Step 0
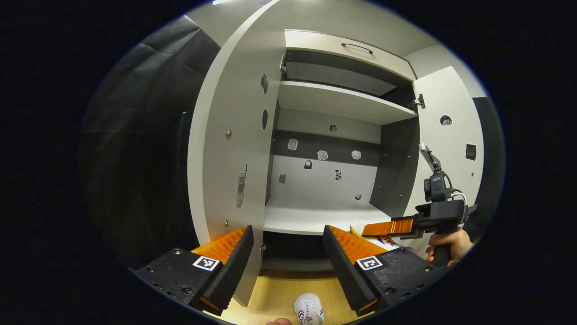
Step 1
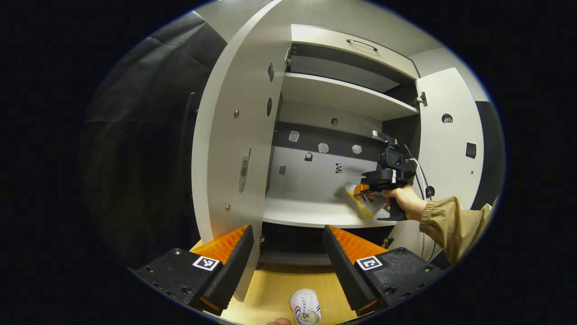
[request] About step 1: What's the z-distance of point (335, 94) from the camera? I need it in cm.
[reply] Approx. 43.5 cm
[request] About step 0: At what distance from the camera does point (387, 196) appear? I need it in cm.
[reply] Approx. 47.6 cm
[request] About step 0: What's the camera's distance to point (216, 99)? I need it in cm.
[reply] Approx. 8.4 cm
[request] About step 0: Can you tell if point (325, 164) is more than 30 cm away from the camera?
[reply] Yes
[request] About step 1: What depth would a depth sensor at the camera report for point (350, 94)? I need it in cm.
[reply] Approx. 40.5 cm
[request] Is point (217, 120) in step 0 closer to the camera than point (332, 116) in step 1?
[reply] Yes
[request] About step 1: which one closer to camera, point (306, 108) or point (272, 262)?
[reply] Point (272, 262)
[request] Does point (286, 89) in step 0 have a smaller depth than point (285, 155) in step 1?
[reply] Yes
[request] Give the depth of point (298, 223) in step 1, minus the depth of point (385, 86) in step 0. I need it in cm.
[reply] -10.3 cm
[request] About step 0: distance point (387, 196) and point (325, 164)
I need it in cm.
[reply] Approx. 32.5 cm
